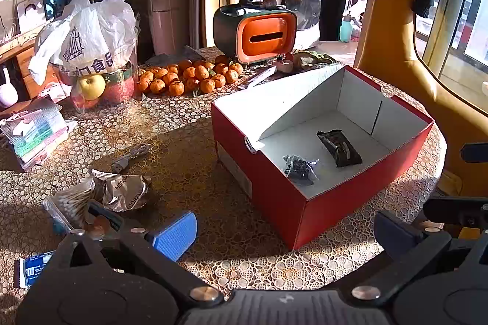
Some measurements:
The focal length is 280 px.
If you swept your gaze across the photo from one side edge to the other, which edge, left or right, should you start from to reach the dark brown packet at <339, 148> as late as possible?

Left

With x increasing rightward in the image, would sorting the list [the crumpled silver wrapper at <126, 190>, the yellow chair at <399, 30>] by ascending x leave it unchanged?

Yes

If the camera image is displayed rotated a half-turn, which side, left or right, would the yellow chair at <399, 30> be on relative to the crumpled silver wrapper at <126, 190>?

Left

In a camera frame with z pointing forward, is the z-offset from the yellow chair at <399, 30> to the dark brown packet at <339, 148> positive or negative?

Negative

